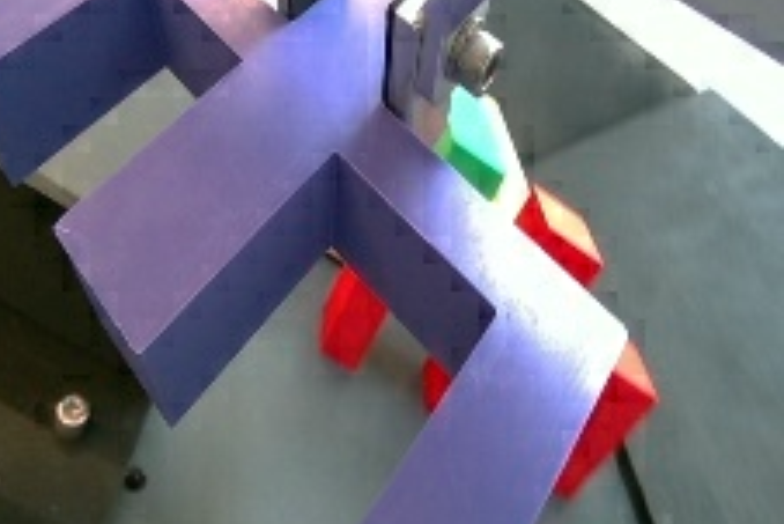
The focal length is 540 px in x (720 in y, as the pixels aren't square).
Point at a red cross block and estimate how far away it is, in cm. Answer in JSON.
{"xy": [355, 314], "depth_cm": 26.3}
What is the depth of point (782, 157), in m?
0.454
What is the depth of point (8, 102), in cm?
14.1
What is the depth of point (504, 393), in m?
0.096
